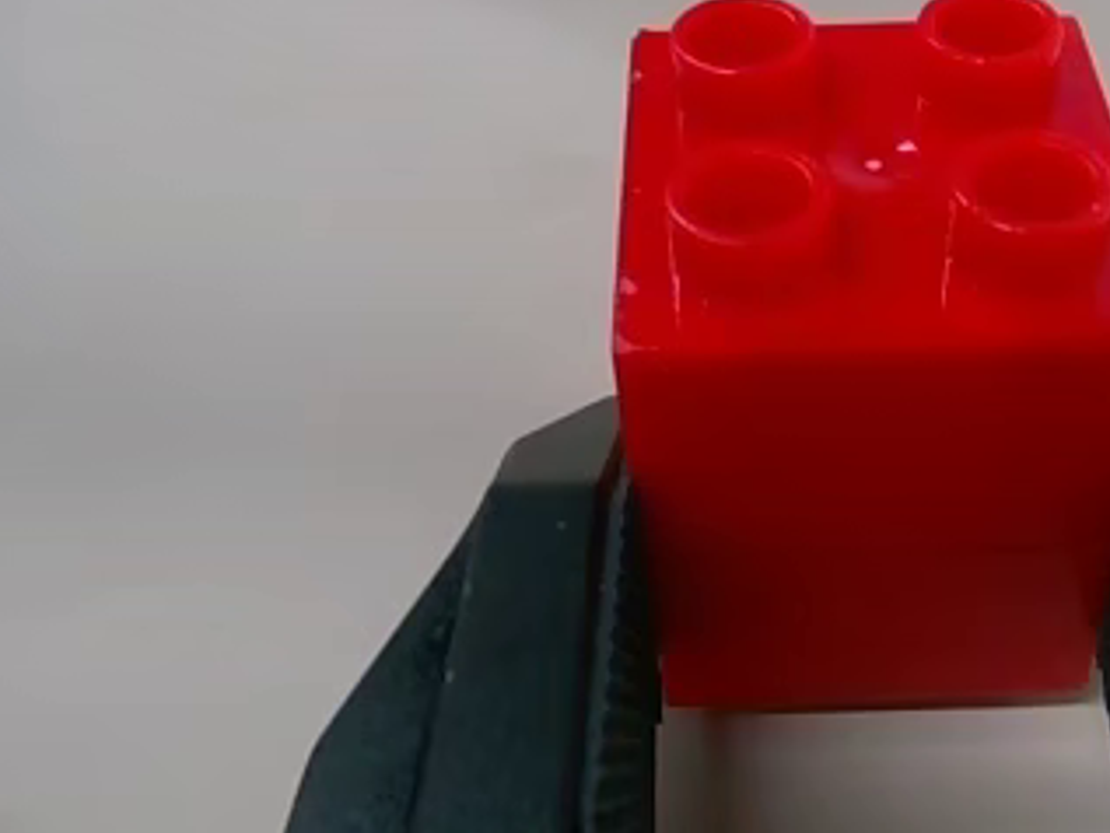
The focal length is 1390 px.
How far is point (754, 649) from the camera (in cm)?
8.9
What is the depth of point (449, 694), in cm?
6.5
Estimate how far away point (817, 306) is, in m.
0.075
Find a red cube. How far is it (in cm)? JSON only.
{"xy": [898, 316], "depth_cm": 7.5}
